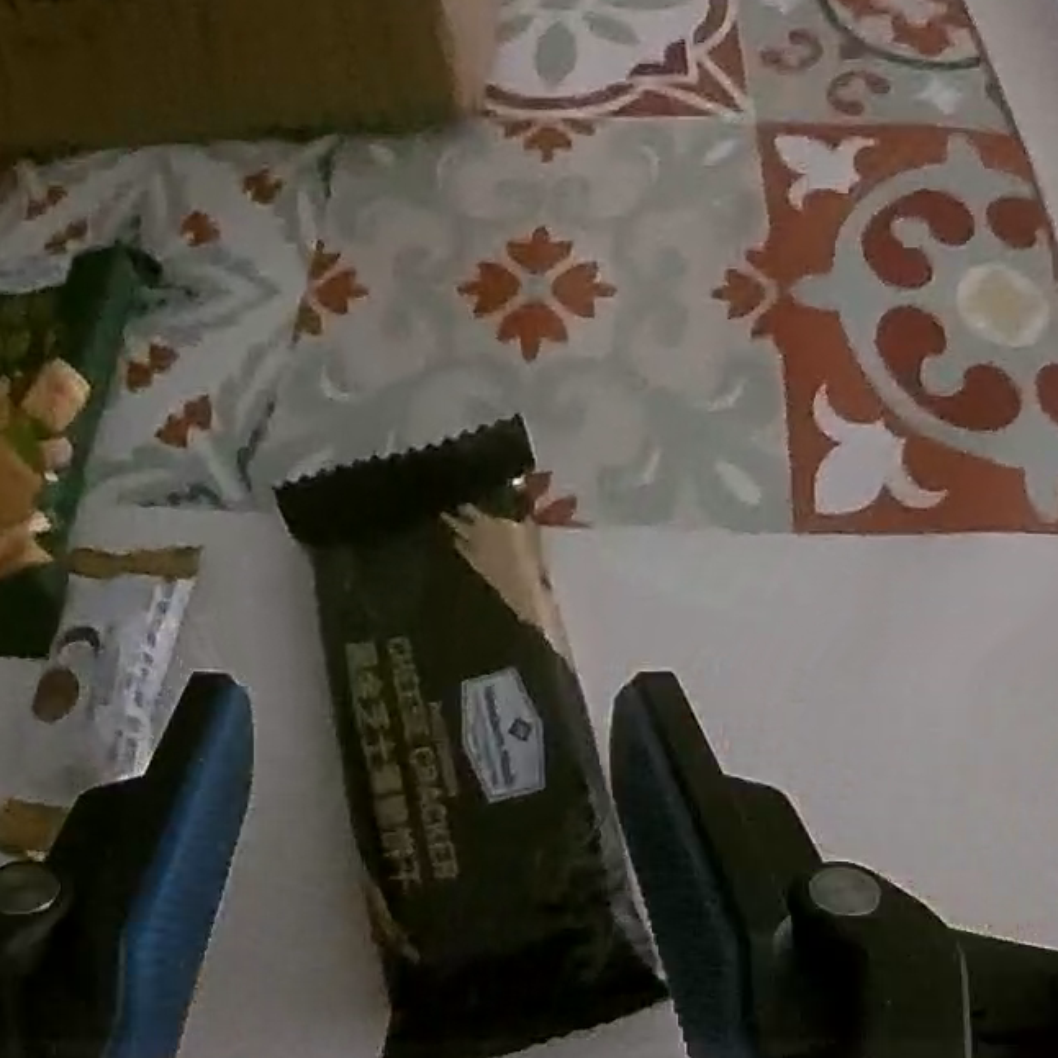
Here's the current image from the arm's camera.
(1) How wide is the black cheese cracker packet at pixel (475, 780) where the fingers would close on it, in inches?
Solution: Measured across, the black cheese cracker packet at pixel (475, 780) comes to 1.4 inches.
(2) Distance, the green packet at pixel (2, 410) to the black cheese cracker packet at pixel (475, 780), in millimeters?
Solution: Straight-line distance, the green packet at pixel (2, 410) to the black cheese cracker packet at pixel (475, 780): 111 millimeters.
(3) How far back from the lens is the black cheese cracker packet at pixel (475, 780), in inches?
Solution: Relative to the camera, the black cheese cracker packet at pixel (475, 780) sits at a depth of 5.2 inches.
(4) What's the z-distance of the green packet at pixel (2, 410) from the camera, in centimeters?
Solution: From the viewpoint of this photo, the green packet at pixel (2, 410) is 17.9 centimeters away.
